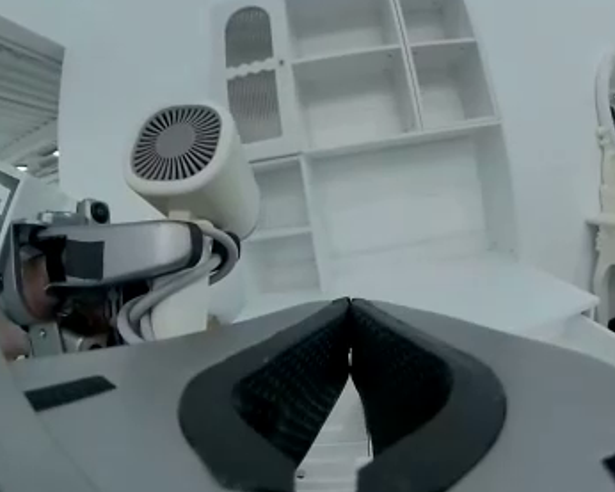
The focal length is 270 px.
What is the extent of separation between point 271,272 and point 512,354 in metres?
1.058

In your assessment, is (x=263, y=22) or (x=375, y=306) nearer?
(x=375, y=306)

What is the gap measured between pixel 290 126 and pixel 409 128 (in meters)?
0.440

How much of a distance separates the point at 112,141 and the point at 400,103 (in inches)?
58.16

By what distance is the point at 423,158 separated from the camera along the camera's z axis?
3.261ft

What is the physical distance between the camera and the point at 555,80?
0.772 metres

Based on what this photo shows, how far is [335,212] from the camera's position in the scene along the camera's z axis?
43.45 inches

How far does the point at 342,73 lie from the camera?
0.891 metres

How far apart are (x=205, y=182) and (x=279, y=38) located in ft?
2.968

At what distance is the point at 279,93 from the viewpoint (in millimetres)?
794

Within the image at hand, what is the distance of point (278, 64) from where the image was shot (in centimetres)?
77.3

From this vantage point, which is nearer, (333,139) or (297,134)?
(297,134)

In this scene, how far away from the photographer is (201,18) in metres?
1.003

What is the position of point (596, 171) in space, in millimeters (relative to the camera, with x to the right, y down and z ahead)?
(1413, -266, 834)

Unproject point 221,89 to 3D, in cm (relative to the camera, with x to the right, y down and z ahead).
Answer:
(-32.3, -52.8, 82.6)

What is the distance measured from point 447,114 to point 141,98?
1.506 meters

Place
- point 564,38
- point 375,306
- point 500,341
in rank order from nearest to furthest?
point 500,341 < point 375,306 < point 564,38

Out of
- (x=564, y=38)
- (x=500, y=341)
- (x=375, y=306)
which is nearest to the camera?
(x=500, y=341)

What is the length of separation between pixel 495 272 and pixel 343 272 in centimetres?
58.5

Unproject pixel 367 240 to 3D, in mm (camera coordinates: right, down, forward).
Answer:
(245, -17, 1105)

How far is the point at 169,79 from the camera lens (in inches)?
43.45

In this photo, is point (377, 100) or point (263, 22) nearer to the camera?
point (263, 22)

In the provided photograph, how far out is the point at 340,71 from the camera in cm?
87.9
